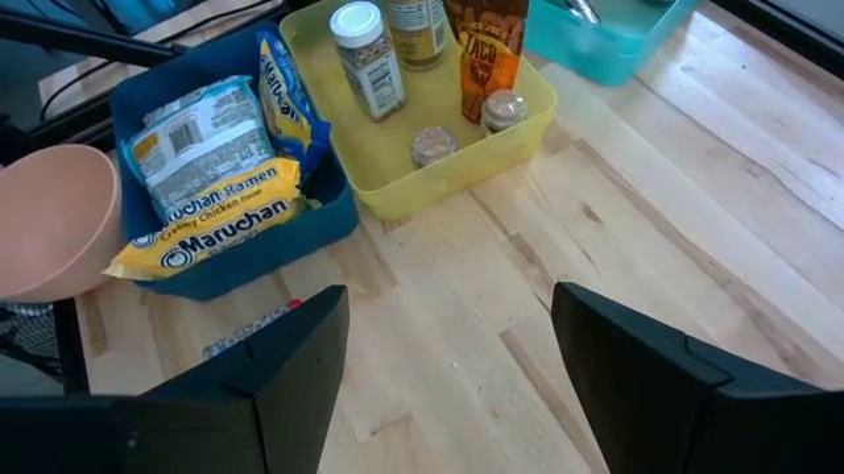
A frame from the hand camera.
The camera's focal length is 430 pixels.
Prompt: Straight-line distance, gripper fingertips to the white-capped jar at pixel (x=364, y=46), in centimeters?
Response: Looks like 32.0 centimeters.

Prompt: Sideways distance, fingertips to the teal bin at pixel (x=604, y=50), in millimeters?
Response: Looks like 161 millimeters to the right.

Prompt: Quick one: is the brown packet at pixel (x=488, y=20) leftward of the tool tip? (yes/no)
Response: No

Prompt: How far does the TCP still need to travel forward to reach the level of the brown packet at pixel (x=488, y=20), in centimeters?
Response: The brown packet at pixel (x=488, y=20) is 29.0 centimeters ahead.

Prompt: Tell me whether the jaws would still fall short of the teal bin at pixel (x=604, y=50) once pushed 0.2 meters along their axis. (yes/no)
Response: Yes

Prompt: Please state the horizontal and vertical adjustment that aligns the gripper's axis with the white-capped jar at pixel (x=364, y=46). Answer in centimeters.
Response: To center the white-capped jar at pixel (x=364, y=46) on the tool axis, the gripper moves 5.9 centimeters to the left and 7.7 centimeters up.

